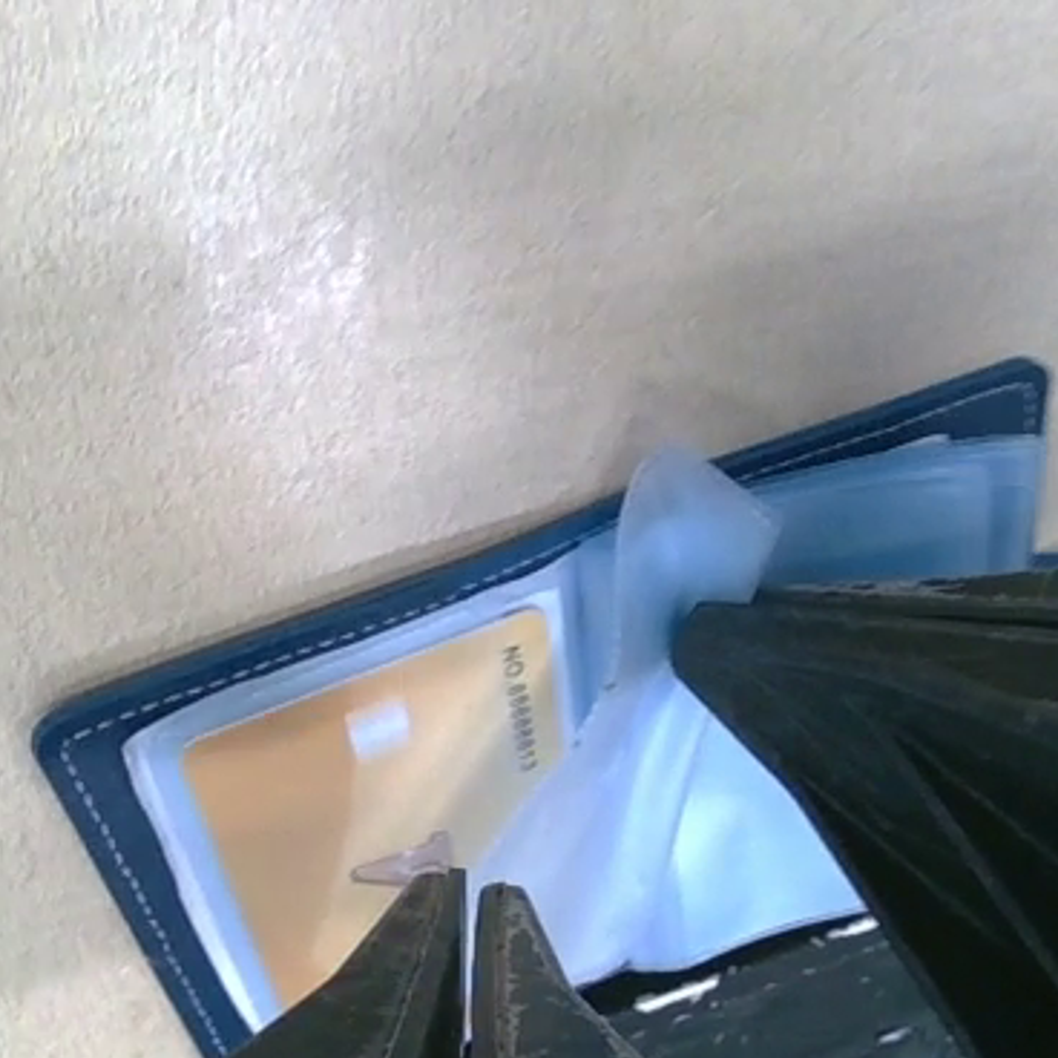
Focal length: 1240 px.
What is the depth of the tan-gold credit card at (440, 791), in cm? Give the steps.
True size: about 5.4 cm
Endpoints: (227, 877), (564, 742)
Apparent size = sqrt((564 - 227)^2 + (877 - 742)^2) = 363 px
Depth = focal length * true size / apparent size = 1240 * 5.4 / 363 = 18.4 cm
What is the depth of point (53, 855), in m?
0.175
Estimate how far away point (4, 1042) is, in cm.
19.2
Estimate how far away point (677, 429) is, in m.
0.174
